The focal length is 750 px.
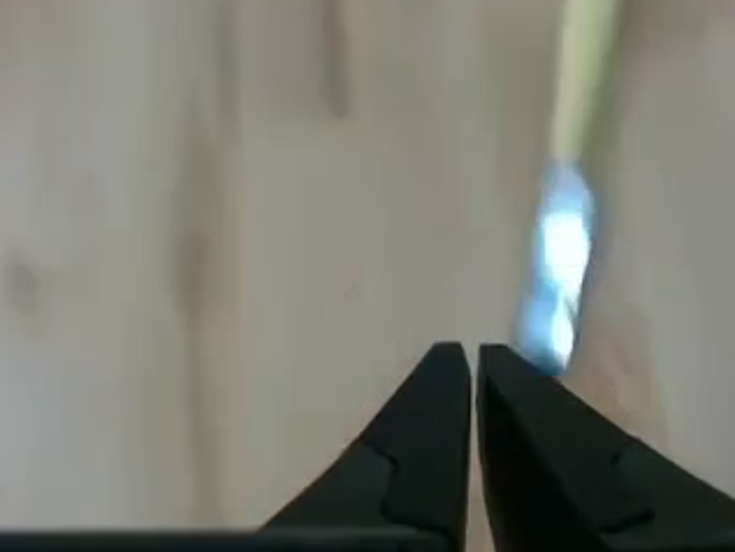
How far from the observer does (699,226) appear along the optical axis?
22.5cm

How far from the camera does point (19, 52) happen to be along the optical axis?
11.78 inches

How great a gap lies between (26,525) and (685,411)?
0.214 metres

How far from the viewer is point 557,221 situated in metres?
0.236

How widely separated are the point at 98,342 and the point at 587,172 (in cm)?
17.5

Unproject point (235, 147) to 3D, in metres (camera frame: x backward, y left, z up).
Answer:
(-0.268, 0.047, 0.046)

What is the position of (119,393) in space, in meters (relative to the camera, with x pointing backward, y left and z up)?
(-0.259, 0.083, -0.039)

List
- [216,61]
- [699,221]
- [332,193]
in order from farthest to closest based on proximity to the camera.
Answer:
[216,61] > [332,193] > [699,221]

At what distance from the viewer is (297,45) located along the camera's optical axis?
0.271 m

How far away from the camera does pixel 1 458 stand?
26.4 cm

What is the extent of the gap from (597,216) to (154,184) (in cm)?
15.5

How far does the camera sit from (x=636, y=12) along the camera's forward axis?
0.243 metres

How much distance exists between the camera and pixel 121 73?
0.937 feet

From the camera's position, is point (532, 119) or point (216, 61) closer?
point (532, 119)

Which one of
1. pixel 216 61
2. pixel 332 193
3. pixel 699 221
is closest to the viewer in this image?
pixel 699 221

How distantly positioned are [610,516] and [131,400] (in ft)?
0.728

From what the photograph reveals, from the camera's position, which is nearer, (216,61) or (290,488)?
(290,488)

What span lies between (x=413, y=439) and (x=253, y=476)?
0.179m

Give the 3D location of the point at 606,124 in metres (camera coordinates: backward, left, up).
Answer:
(-0.238, -0.078, 0.049)

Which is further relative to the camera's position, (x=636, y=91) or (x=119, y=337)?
(x=119, y=337)

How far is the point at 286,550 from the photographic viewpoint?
0.035 meters

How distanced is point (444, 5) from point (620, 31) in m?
0.061

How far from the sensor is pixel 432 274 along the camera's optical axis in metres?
0.242
